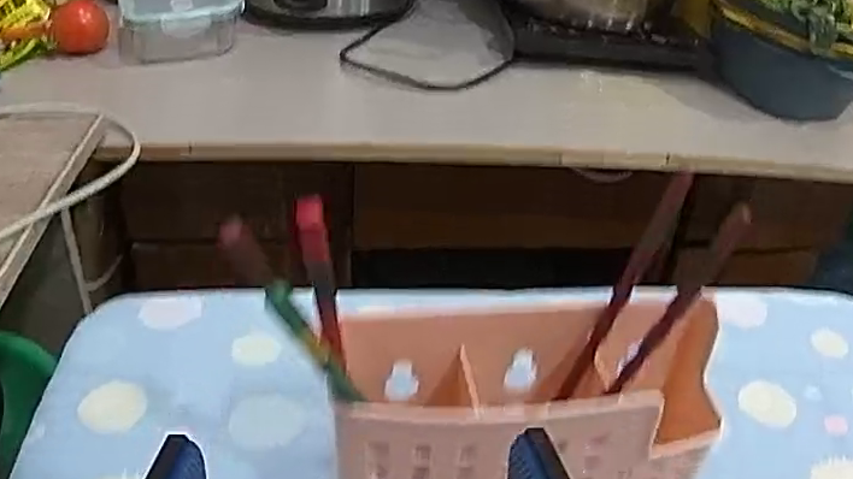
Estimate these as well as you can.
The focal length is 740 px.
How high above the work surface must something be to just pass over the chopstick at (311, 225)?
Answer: 23.6 cm
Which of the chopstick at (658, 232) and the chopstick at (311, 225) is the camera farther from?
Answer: the chopstick at (658, 232)
